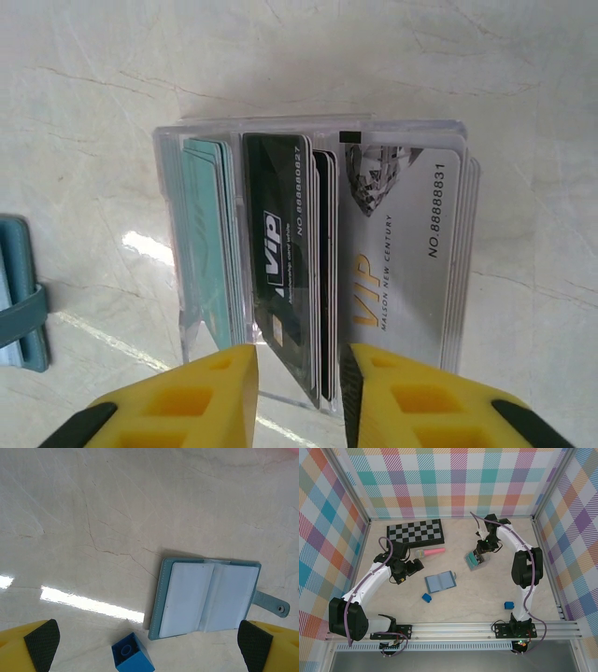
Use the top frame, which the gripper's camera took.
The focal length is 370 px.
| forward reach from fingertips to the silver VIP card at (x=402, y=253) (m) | 0.02 |
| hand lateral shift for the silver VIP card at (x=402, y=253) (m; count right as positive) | 0.03 |
